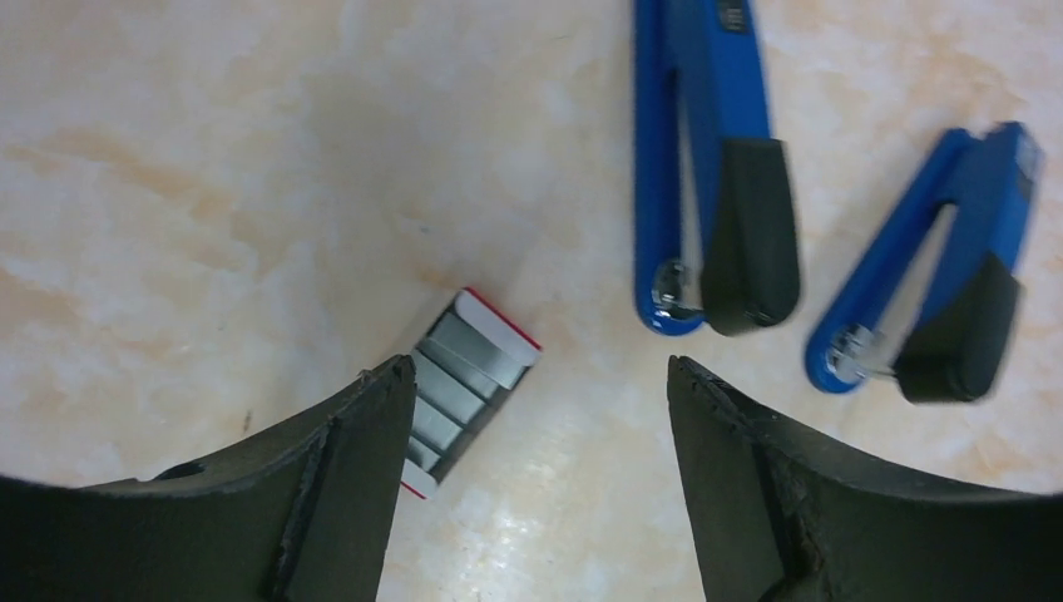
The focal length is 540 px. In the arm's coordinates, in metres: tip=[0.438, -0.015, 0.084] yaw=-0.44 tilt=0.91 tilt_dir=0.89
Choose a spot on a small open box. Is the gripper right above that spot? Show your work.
Small open box: at (474, 364)
Spot straight below the gripper: (494, 352)
Gap right in the image ≈ -0.007 m
Gap up in the image ≈ -0.004 m
Image right, in the arm's axes = (cos(yaw), sin(yaw)) = (cos(-0.44), sin(-0.44)) = (0.905, -0.426)
Image up, in the arm's axes = (-sin(yaw), cos(yaw)) = (0.426, 0.905)
Move = gap right × image right + gap up × image up = -0.007 × (0.905, -0.426) + (-0.004) × (0.426, 0.905) = (-0.008, -0.001) m
Goal = tip + move = (0.438, -0.015) + (-0.008, -0.001) = (0.430, -0.016) m
Distance to move = √((-0.008)² + (-0.001)²) = 0.008 m
Lined up (within 0.02 m)? 0.008 < 0.02, so yes
